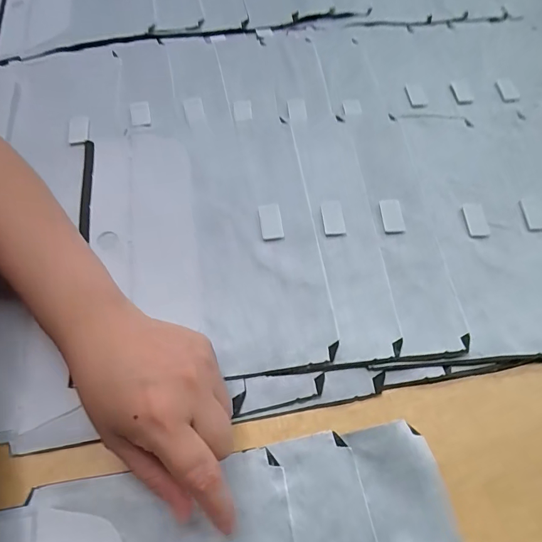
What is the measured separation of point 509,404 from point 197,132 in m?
0.352

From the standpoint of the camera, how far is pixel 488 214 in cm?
37.4

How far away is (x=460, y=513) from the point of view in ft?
0.874

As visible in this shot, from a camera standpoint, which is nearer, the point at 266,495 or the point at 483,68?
the point at 266,495

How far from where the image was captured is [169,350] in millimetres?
235

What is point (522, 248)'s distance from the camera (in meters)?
0.361

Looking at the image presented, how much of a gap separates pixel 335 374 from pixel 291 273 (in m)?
0.087

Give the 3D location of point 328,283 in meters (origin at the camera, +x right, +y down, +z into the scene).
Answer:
(0.047, 0.011, 0.330)

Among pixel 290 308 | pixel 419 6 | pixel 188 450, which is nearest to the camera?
pixel 188 450

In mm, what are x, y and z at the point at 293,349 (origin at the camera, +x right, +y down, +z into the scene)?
(17, 59, 303)

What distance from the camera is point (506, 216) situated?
1.229ft

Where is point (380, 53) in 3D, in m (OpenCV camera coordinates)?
(0.134, -0.267, 0.493)

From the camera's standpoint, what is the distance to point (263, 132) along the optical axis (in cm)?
40.4

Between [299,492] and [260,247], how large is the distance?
0.184 m

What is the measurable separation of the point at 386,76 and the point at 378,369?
34.5 cm

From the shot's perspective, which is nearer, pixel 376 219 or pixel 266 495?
pixel 266 495

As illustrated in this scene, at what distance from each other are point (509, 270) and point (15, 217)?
14.96 inches

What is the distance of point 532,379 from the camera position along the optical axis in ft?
1.024

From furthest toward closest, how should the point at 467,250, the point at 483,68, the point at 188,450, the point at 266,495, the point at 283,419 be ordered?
the point at 483,68 → the point at 467,250 → the point at 283,419 → the point at 266,495 → the point at 188,450

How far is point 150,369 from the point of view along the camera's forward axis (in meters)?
0.222

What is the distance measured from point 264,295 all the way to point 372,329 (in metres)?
0.088

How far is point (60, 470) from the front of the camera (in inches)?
10.68

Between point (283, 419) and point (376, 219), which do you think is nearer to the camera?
point (283, 419)
